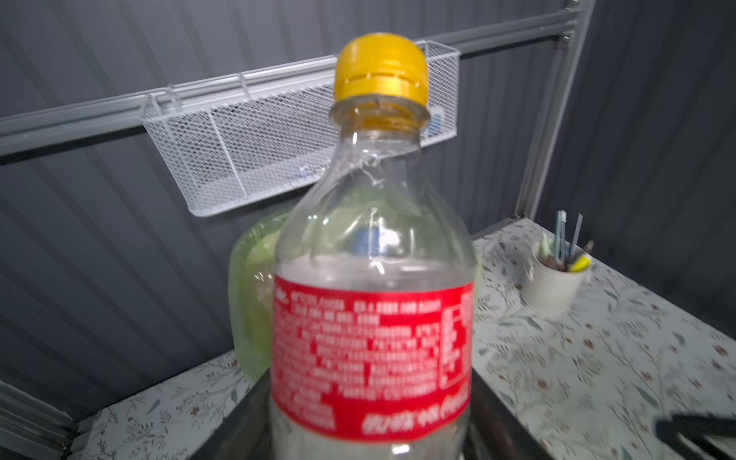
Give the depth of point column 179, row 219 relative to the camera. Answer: 419 millimetres
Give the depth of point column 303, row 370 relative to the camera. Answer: 62 millimetres
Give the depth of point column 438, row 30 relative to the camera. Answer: 448 millimetres
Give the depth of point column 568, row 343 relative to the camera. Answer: 485 millimetres
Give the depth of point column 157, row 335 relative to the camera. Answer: 504 millimetres
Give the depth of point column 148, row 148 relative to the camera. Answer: 359 millimetres
